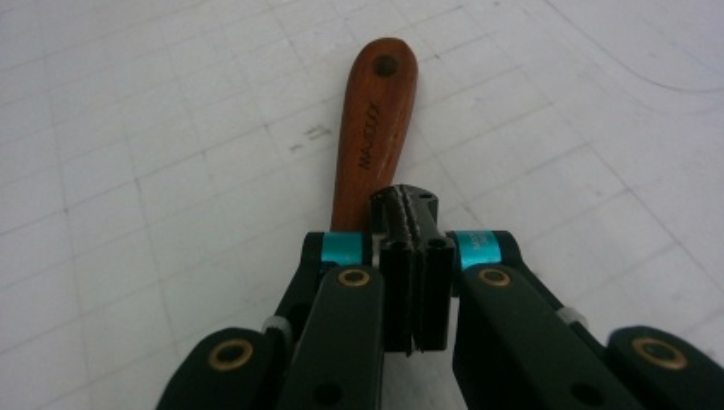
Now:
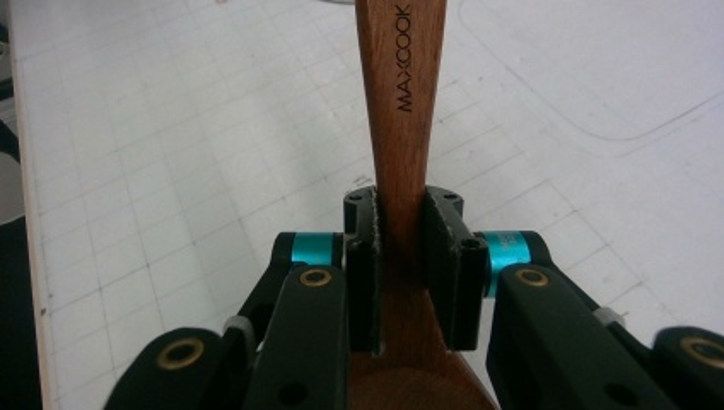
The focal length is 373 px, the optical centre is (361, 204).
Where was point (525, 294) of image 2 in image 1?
on the gripper
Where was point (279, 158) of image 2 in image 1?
[206, 96]
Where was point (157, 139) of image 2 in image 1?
[45, 65]
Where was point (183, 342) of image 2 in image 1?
on the gripper
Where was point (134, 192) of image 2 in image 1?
out of view
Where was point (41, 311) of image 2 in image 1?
out of view
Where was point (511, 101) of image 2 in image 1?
[538, 34]
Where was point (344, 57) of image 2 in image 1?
out of view
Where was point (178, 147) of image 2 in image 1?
[70, 77]
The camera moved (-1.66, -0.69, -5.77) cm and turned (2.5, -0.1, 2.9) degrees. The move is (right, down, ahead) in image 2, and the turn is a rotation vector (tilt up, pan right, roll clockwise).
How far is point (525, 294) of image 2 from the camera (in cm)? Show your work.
Match in image 1: it moves with the camera, so can't triangulate
Depth by eye ≈ 6.4 cm
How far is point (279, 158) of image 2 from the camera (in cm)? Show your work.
Match in image 1: (206, 96)
Lens distortion: small
Without the rotation = (206, 96) rotated by (-2.5, 0.1, -2.9) degrees = (204, 121)
Parallax in x = 204 - 279 = -75 px
Pixels from centre = 204 - 361 = -157 px
Depth = (focal length · move right - pixels from centre · move ahead) / parallax = (373 · (-1.66) - (-157) · (-5.77)) / (-75) = (-619.18 - 905.89) / (-75) = -1525.07 / (-75) = 20.3 cm
